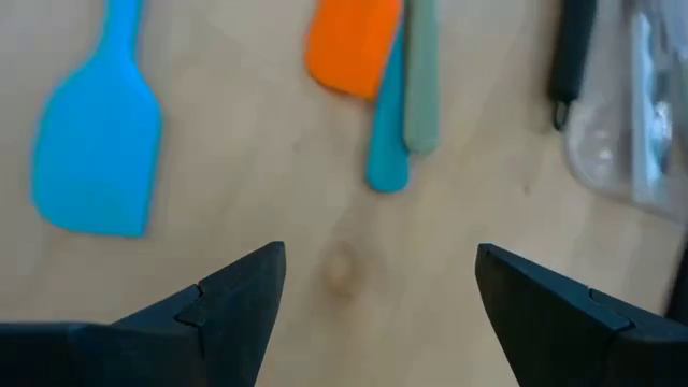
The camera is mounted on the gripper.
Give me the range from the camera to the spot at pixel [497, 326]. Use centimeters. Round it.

9 cm

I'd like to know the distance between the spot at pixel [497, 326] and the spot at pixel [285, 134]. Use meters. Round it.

0.11 m

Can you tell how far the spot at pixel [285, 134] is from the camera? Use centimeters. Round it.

16 cm

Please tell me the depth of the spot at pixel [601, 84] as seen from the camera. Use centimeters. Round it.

22 cm

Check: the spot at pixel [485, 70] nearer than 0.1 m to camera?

no

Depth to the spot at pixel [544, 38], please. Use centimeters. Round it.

21 cm

